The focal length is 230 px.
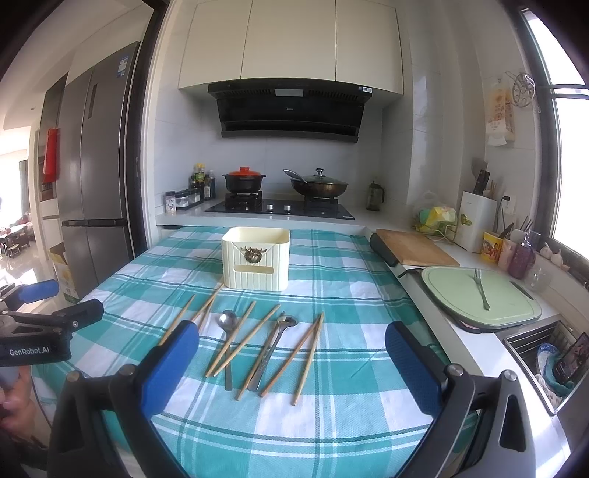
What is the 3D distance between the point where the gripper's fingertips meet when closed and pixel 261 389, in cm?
22.6

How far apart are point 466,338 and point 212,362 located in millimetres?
436

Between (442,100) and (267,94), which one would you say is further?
(267,94)

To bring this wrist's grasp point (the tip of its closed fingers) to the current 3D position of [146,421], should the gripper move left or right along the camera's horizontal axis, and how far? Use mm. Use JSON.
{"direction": "left", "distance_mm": 47}

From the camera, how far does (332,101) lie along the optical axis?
1075mm

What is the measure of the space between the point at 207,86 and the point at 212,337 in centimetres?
128.8

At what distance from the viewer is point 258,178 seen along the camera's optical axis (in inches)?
46.54

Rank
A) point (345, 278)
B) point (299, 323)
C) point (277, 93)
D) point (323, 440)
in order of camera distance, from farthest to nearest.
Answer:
point (277, 93) > point (345, 278) > point (299, 323) > point (323, 440)

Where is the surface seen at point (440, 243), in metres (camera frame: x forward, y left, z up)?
(0.802, -0.631, 0.047)

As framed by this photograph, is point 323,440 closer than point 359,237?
Yes

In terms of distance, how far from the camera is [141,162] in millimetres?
819

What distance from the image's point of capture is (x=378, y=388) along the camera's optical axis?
0.28m

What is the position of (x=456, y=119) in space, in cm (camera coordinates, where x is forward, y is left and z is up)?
(70.2, -77.6, 63.6)

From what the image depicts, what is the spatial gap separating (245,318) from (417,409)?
1.167ft

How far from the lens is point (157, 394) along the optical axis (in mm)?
63

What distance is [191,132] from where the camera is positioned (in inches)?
47.44

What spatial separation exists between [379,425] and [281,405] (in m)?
0.14

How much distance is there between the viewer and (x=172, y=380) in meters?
0.08

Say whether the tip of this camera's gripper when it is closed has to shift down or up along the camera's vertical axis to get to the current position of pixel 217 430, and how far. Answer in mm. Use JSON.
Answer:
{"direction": "down", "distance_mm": 184}

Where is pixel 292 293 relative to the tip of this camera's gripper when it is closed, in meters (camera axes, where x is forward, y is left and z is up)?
(0.412, -0.003, -0.058)

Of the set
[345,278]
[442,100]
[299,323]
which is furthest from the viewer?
[442,100]

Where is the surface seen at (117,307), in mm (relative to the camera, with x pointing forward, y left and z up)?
(408, 410, -125)

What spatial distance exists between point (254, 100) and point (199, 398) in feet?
4.57

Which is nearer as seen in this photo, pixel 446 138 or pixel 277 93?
pixel 446 138

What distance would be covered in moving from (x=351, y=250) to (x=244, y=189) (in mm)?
680

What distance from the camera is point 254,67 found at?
0.86 meters

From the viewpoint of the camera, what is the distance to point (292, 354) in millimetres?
352
